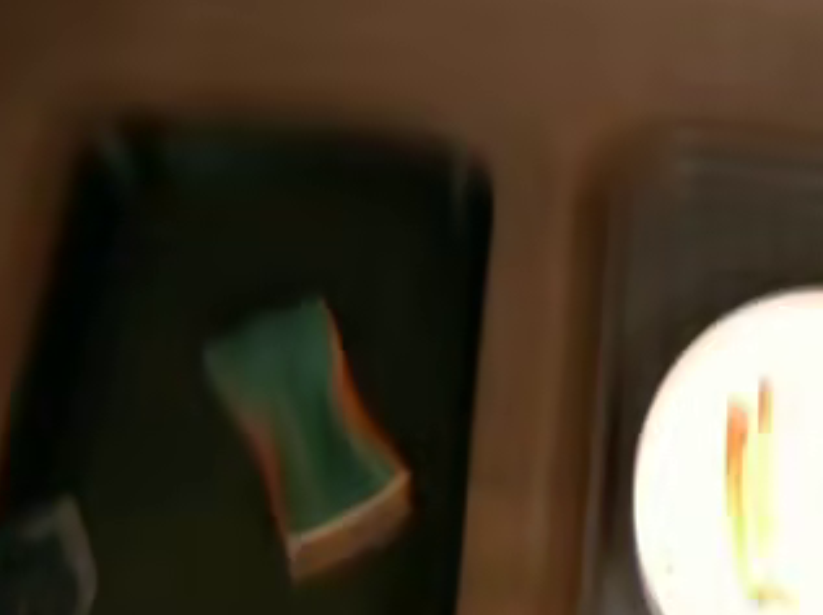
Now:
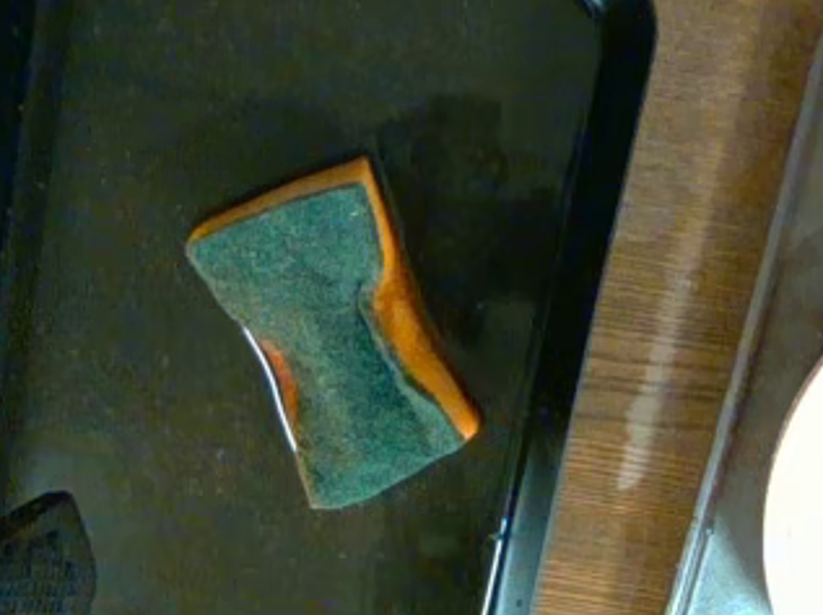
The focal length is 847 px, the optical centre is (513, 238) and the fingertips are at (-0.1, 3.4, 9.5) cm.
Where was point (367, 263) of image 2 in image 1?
[324, 356]
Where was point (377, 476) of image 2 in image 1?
[338, 508]
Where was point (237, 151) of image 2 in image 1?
[238, 303]
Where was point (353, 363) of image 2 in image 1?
[318, 431]
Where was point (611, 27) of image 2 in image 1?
[468, 199]
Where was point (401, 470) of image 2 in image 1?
[354, 503]
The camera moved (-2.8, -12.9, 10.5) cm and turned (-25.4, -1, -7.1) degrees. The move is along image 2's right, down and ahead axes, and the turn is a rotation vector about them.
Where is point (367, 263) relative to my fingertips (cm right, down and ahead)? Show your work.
In image 1: (324, 356)
Lens distortion: small
Without the rotation = (324, 356) rotated by (25.4, 1, 7.1) degrees = (342, -52)
Disparity in y = -52 − 263 = -315 px
Pixels from centre = -52 − 238 = -290 px
Depth = (focal length × move down − pixels from centre × move ahead) ÷ disparity = (847 × (-12.9) − (-290) × 10.5) ÷ (-315) = (-10926.3 − (-3045)) ÷ (-315) = -7881.3 ÷ (-315) = 25.0 cm
Right of the camera = (x − centre x) × depth ÷ focal length = (367 − 513) × 25.0 ÷ 847 = -4.3 cm
Down from the camera = (y − centre y) × depth ÷ focal length = (263 − 238) × 25.0 ÷ 847 = 0.7 cm
Offset = (right, down, depth) − fingertips = (-4.3, 0.7, 25.0) − (-0.1, 3.4, 9.5) = (-4.2, -2.7, 15.5) cm
Would the fingertips close on that exact spot? no
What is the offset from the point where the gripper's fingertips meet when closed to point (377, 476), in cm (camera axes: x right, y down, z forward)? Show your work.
In image 1: (338, 508)
Lens distortion: small
Without the rotation = (338, 508) rotated by (25.4, 1, 7.1) degrees = (351, 102)
Disparity in y = 102 − 476 = -374 px
Pixels from centre = 102 − 238 = -136 px
Depth = (focal length × move down − pixels from centre × move ahead) ÷ disparity = (847 × (-12.9) − (-136) × 10.5) ÷ (-374) = (-10926.3 − (-1428)) ÷ (-374) = -9498.3 ÷ (-374) = 25.4 cm
Right of the camera = (x − centre x) × depth ÷ focal length = (377 − 513) × 25.4 ÷ 847 = -4.1 cm
Down from the camera = (y − centre y) × depth ÷ focal length = (476 − 238) × 25.4 ÷ 847 = 7.1 cm
Offset = (right, down, depth) − fingertips = (-4.1, 7.1, 25.4) − (-0.1, 3.4, 9.5) = (-4.0, 3.7, 15.9) cm
Would the fingertips close on that exact spot? no
